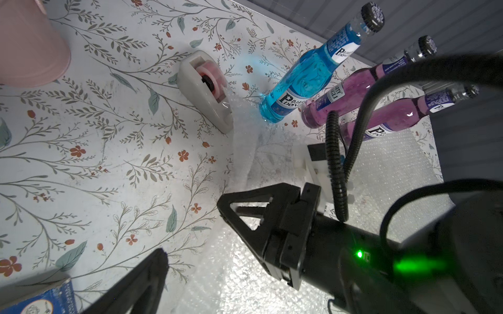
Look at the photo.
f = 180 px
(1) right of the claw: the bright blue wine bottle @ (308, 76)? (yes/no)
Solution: Yes.
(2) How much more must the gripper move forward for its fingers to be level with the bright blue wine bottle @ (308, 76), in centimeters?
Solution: 19.6 centimeters.
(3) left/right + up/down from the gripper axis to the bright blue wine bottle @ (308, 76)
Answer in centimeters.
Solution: Right by 7.7 centimeters; up by 7.1 centimeters.
